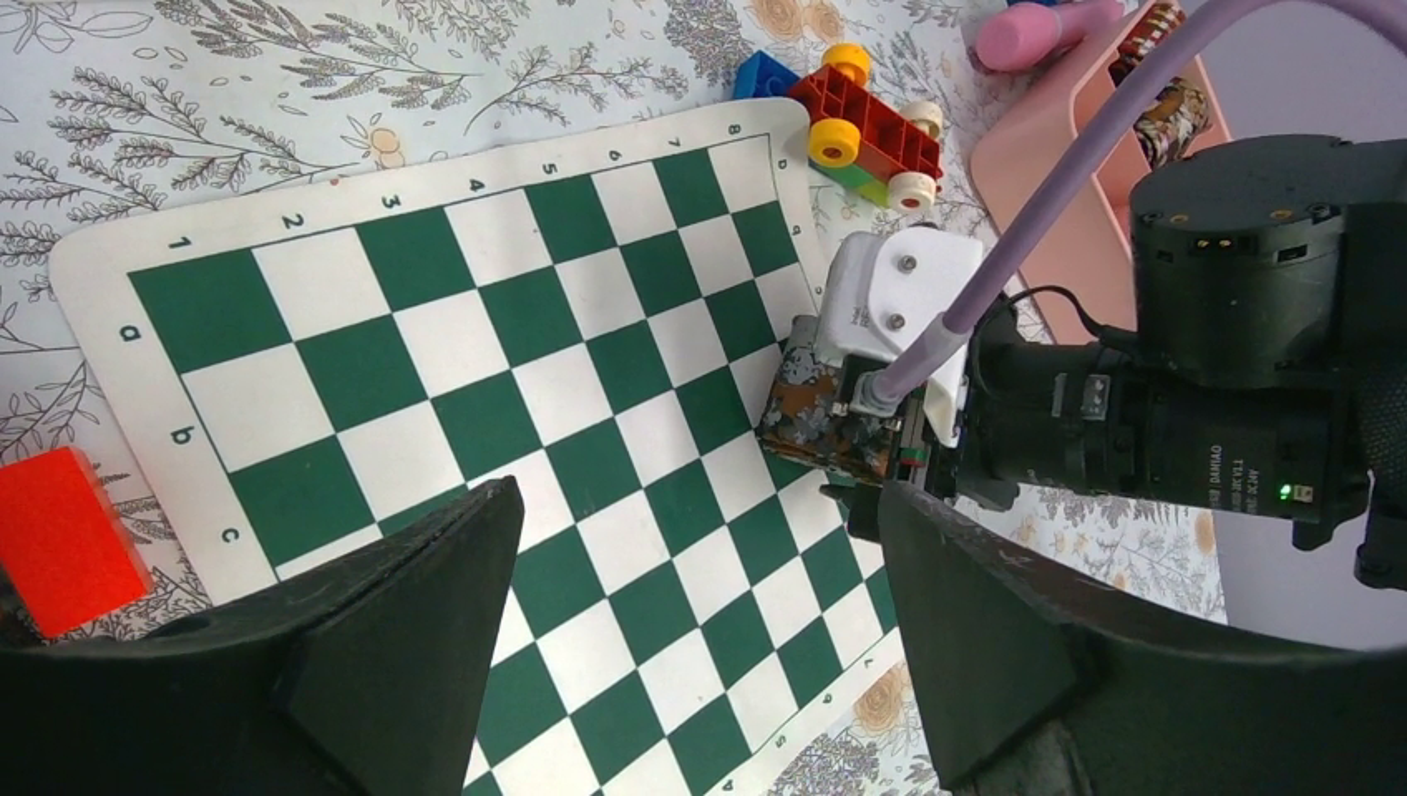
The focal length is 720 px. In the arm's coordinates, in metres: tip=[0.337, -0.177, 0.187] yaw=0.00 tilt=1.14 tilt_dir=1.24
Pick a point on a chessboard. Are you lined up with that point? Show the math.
Chessboard: at (384, 339)
Spot straight below the gripper: (457, 506)
Error right in the picture ≈ -0.033 m
Error up in the picture ≈ 0.065 m
Picture right, in the arm's axes = (cos(yaw), sin(yaw)) = (cos(0.00), sin(0.00)) = (1.000, 0.000)
Picture up, in the arm's axes = (-sin(yaw), cos(yaw)) = (0.000, 1.000)
Move = error right × picture right + error up × picture up = -0.033 × (1.000, 0.000) + 0.065 × (0.000, 1.000) = (-0.033, 0.065) m
Goal = tip + move = (0.337, -0.177) + (-0.033, 0.065) = (0.304, -0.112) m
Distance to move = √((-0.033)² + 0.065²) = 0.073 m
Lined up (within 0.02 m)? 0.073 ≥ 0.02, so no
